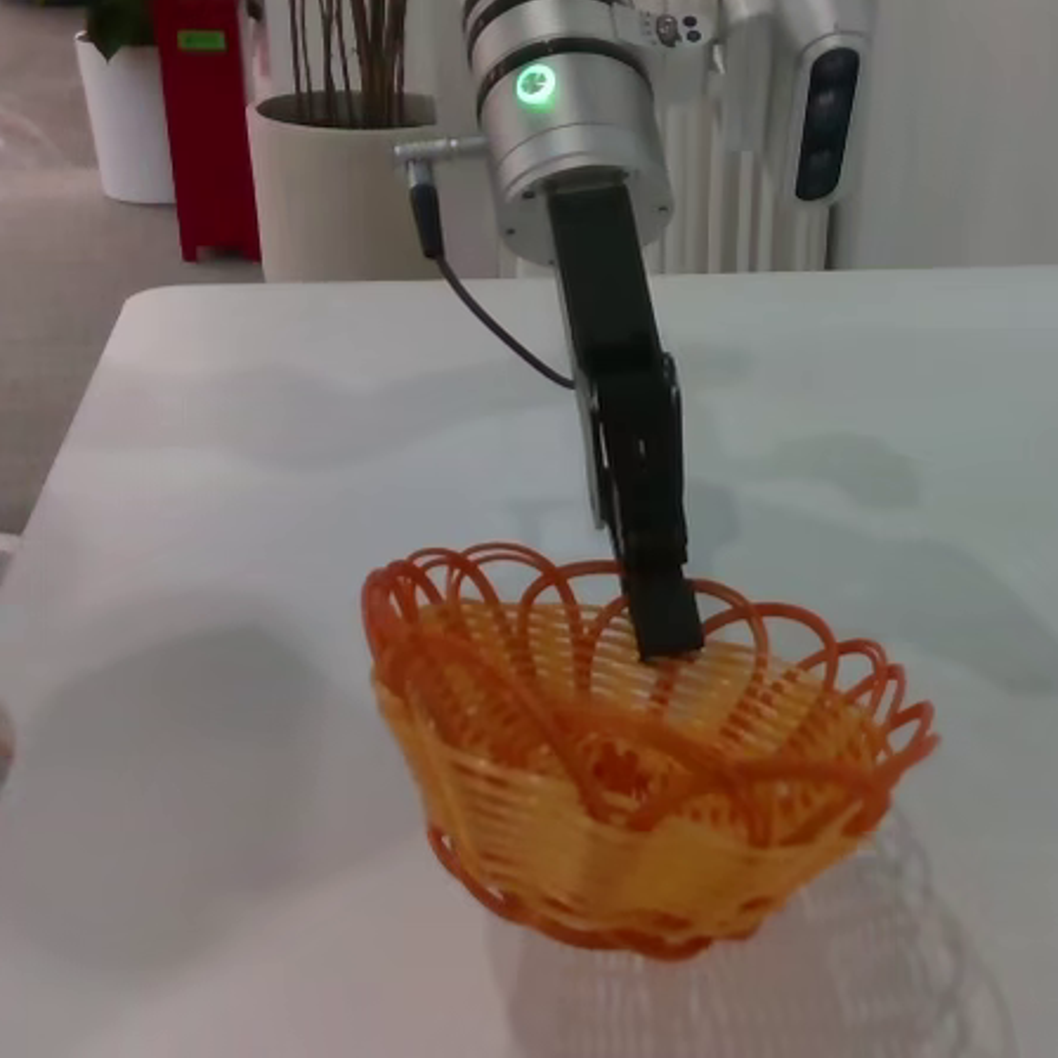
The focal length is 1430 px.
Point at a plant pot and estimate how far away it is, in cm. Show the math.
Position in the image: (126, 107)
Opposite edges: (117, 56), (134, 201)
Size in pixels = sqrt((134 - 117)**2 + (201 - 56)**2) = 146 px
Real size ~ 35.6 cm
Depth = focal length * real size / size in pixels = 1430 * 35.6 / 146 = 348.7 cm
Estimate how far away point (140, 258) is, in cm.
325.4
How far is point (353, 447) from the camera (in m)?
0.613
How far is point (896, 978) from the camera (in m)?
0.345
